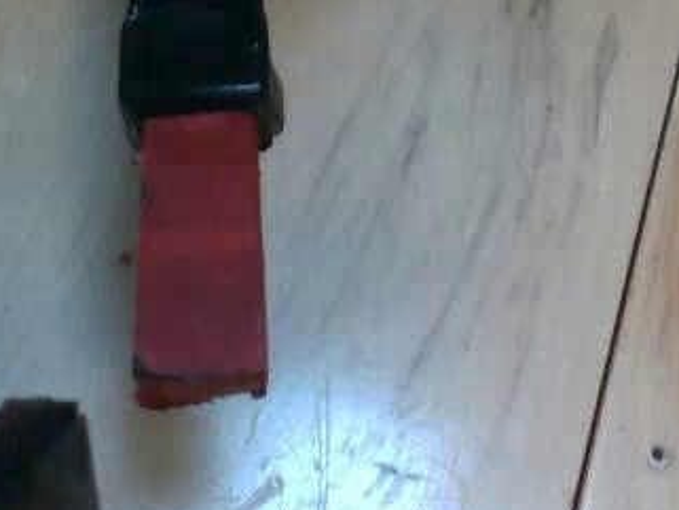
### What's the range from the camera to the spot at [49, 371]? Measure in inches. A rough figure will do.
About 12 in

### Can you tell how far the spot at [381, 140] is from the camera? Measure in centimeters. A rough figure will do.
About 34 cm

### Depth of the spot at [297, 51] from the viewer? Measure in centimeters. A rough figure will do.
About 34 cm

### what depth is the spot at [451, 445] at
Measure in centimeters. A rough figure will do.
About 31 cm

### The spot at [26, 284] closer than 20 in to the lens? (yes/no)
Yes

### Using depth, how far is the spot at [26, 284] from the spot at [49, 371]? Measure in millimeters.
About 22 mm

